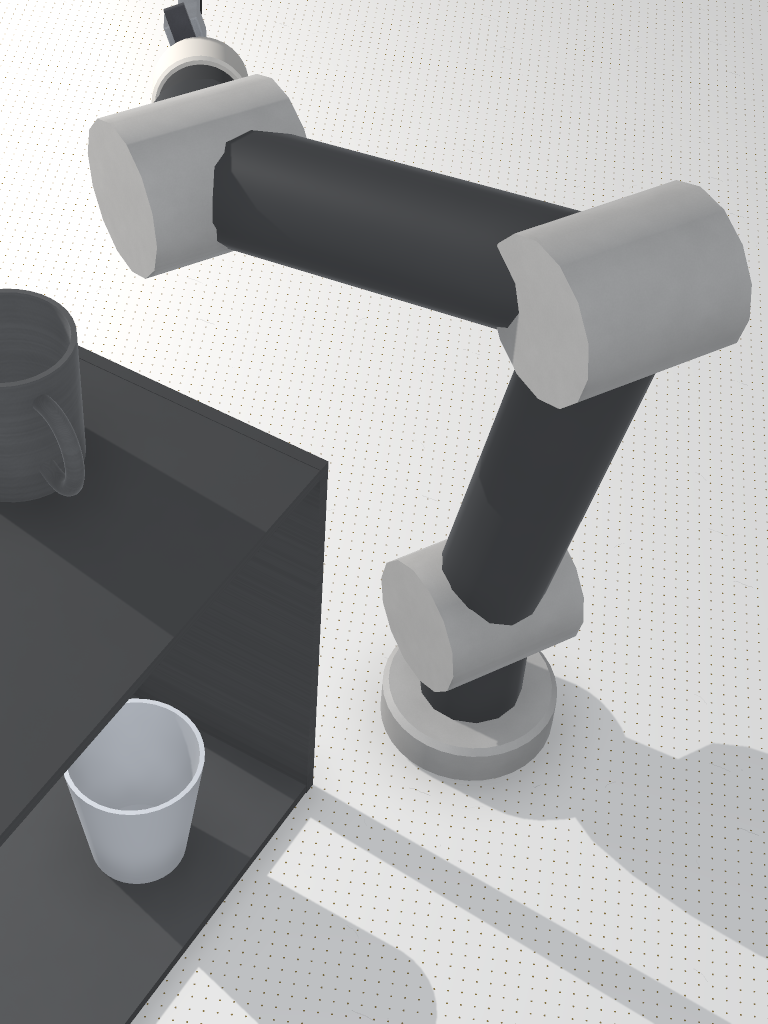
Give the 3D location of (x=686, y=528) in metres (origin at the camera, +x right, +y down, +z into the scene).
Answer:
(0.228, 0.012, 1.500)

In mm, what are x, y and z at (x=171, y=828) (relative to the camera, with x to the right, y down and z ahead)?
(-129, 192, 1209)

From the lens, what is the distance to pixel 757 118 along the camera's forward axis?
6.113 ft

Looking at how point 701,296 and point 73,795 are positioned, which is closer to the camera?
point 701,296

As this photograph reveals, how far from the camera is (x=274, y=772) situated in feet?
4.322

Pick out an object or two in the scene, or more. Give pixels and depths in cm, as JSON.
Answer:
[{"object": "mug", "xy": [40, 399], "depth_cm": 101.4}]

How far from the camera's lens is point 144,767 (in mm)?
1268

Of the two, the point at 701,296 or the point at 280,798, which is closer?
the point at 701,296

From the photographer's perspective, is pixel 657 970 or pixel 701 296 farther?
pixel 657 970

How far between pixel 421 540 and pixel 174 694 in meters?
0.247

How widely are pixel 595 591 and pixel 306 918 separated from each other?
0.347 metres

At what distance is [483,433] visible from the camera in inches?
61.32

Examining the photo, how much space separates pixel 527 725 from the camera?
1322 millimetres

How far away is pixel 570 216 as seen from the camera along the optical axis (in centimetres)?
98.6

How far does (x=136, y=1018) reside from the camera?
1199 millimetres

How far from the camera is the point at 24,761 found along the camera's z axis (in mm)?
951

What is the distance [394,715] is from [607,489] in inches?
11.77

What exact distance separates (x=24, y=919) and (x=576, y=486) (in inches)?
17.45
